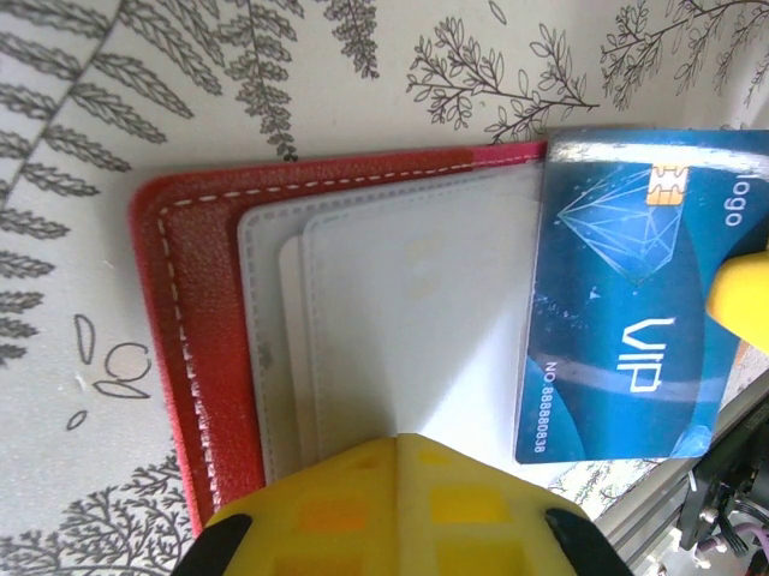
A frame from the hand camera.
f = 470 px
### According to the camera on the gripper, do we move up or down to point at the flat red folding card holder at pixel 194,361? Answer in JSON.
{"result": "up"}

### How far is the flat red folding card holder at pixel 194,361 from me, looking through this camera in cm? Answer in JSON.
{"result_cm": 6.9}

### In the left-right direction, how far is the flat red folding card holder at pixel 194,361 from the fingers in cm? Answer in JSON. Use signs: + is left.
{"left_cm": 3.0}

